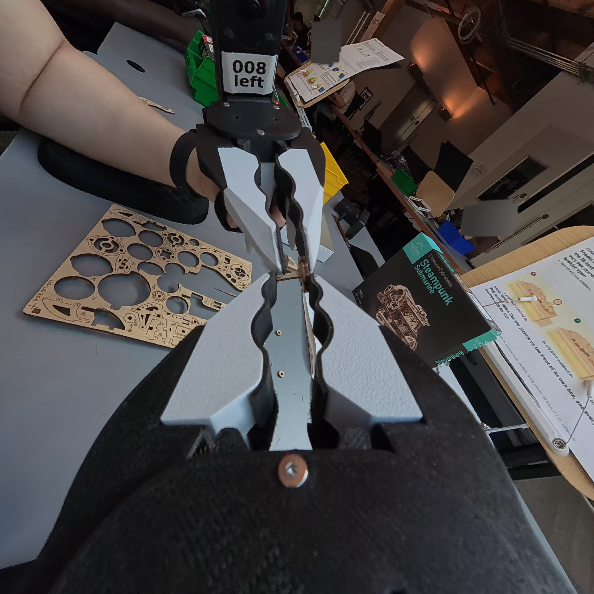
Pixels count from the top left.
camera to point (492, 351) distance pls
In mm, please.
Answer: About 376 mm.
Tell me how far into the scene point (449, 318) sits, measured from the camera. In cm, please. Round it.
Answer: Maybe 36 cm.
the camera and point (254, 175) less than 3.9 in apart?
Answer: no
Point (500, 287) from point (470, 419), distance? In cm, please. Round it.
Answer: My estimate is 46 cm.
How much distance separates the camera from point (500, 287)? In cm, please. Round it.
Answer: 41 cm, roughly.
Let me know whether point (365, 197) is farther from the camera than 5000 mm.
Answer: no
